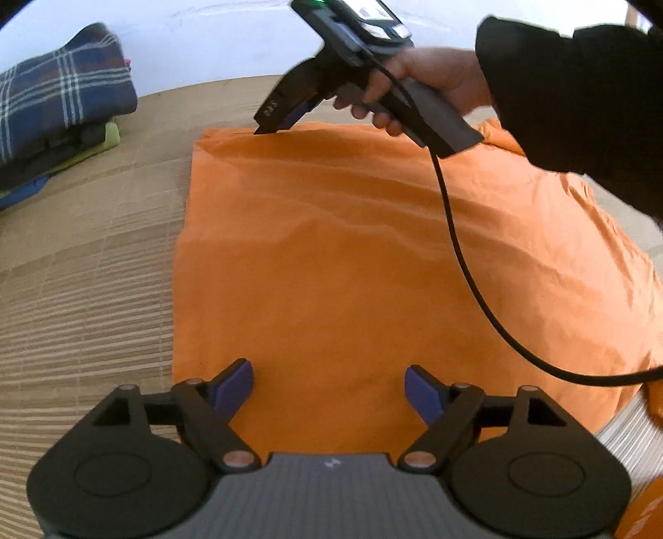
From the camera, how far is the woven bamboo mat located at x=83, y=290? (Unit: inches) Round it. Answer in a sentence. The woven bamboo mat located at x=83, y=290 appears at a camera distance of 7 in.
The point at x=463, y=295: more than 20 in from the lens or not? no
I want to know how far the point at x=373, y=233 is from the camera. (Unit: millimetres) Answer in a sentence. From where the picture was taken, the point at x=373, y=233 is about 230 mm away.
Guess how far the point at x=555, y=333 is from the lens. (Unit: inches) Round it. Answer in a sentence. Along the camera's viewing axis, the point at x=555, y=333 is 8 in out.
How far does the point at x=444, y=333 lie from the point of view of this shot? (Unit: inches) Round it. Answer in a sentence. Measured from the camera, the point at x=444, y=333 is 8 in away.
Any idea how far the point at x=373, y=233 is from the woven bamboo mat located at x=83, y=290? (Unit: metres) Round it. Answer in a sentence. Going straight from the point at x=373, y=233 to the woven bamboo mat located at x=83, y=290 covers 0.23 m.
